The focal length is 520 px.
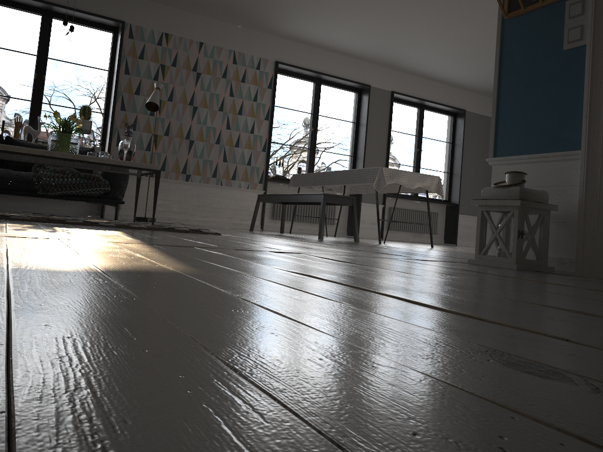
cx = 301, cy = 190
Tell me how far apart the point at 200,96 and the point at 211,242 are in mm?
5359

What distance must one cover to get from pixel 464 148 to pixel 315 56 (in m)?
3.62

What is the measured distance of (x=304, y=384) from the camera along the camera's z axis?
387 mm

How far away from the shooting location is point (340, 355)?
489mm

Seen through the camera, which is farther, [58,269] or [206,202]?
[206,202]

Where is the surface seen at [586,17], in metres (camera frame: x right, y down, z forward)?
(1.41, -0.85, 2.57)

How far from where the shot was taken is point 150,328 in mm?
536

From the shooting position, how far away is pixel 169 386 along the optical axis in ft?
1.18

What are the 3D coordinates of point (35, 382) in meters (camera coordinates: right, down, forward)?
(-0.18, 0.13, 0.34)

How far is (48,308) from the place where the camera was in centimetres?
59

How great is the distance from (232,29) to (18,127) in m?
3.22

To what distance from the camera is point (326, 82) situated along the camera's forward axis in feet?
28.8

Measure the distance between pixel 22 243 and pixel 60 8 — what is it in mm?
6097

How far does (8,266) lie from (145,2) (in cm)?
694

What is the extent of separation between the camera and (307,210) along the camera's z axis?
28.0ft

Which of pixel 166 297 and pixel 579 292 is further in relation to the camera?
pixel 579 292

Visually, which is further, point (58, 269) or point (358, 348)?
point (58, 269)

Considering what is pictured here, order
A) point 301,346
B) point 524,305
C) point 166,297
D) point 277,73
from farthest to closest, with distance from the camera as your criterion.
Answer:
point 277,73
point 524,305
point 166,297
point 301,346

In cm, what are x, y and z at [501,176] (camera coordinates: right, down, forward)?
(112, -8, 292)

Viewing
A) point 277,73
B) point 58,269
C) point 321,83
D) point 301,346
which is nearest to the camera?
point 301,346

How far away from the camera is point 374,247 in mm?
4057

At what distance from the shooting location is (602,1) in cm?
248

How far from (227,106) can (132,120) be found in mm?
1389
